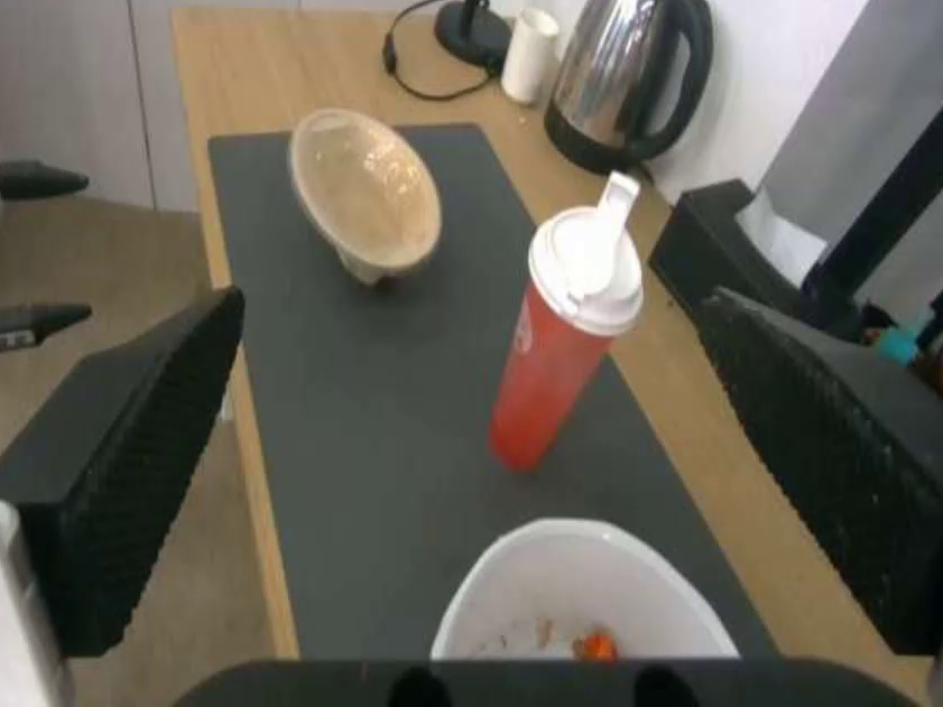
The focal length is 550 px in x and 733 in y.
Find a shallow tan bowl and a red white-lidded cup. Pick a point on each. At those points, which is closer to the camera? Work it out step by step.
Shallow tan bowl: pixel (367, 191), depth ≈ 64.8 cm
Red white-lidded cup: pixel (562, 350), depth ≈ 41.2 cm
Compare the depths: 41.2 < 64.8
Closer: red white-lidded cup
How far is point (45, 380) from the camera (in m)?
1.31
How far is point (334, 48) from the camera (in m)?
0.87
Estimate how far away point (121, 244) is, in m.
1.67
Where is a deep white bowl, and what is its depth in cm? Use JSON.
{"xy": [580, 584], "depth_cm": 41.5}
